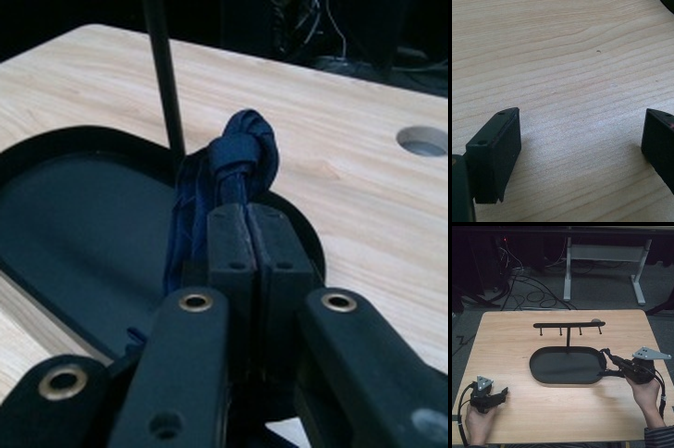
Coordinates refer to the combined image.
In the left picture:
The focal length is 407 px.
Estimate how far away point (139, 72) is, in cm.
51.2
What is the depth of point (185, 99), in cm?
45.1
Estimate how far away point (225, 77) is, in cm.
48.1
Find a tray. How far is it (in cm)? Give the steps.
Location: (68, 215)
Opposite edges: (28, 296), (153, 141)
Size in pixels = √((153 - 28)² + (296 - 141)²) = 199 px
Physical size ≈ 15.4 cm
Depth = focal length · physical size / size in pixels = 407 · 15.4 / 199 = 31.5 cm
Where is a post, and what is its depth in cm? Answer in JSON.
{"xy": [165, 75], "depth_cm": 25.8}
